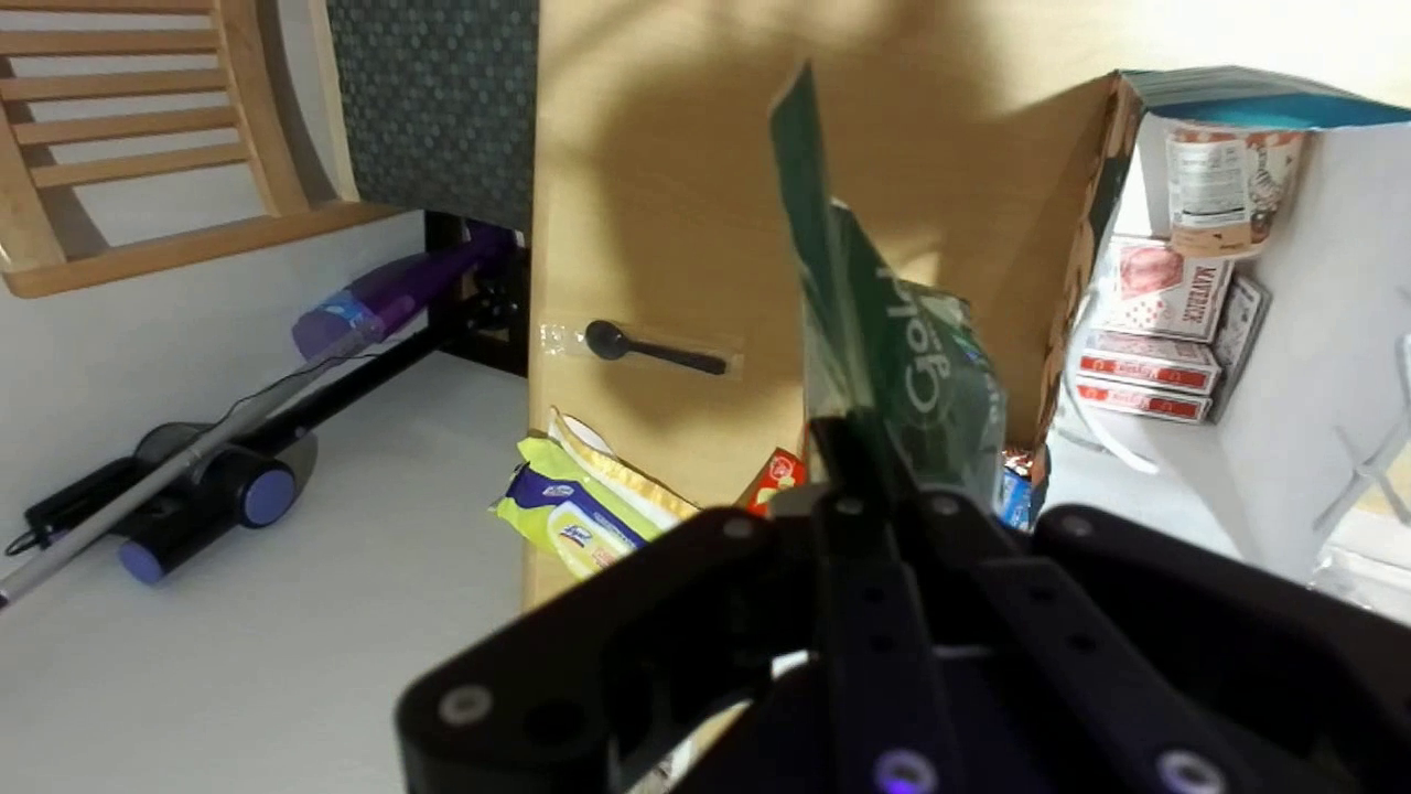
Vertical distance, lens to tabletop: 619 mm
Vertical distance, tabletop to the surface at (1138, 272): 16 mm
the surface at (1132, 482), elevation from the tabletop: 137 mm
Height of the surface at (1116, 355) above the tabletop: 42 mm
